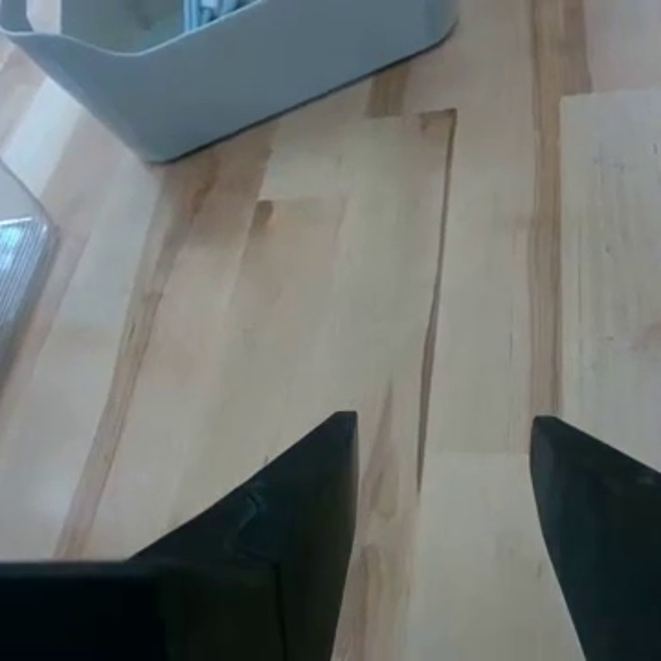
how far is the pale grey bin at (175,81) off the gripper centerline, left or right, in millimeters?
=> left: 104
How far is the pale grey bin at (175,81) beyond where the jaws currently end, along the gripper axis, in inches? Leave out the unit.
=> 7
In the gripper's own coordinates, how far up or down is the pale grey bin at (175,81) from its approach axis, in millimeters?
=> up: 72
